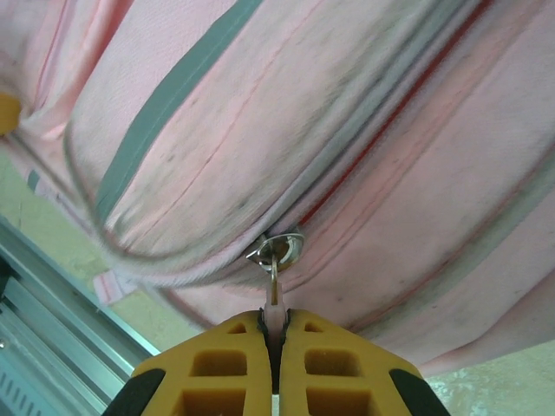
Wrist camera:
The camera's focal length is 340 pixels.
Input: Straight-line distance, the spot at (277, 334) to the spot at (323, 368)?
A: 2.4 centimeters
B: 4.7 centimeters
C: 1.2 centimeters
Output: C
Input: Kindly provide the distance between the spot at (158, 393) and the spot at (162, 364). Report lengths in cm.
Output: 0.9 centimeters
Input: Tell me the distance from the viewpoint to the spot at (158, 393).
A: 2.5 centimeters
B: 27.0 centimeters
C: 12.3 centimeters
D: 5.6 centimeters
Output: D
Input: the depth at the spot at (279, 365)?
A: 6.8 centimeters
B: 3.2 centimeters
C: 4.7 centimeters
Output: A
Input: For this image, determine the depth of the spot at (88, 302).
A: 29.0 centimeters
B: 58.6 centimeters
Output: A
